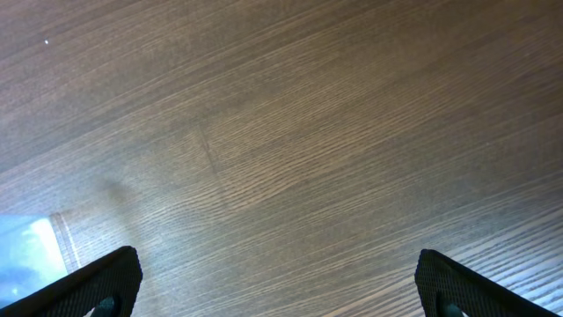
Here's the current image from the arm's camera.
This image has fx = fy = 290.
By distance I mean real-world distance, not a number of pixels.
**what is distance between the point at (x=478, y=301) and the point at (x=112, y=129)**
approximately 344 mm

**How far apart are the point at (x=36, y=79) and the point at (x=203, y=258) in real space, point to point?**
approximately 289 mm

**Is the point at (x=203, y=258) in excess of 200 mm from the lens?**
yep

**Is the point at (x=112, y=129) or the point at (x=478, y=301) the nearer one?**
the point at (x=478, y=301)

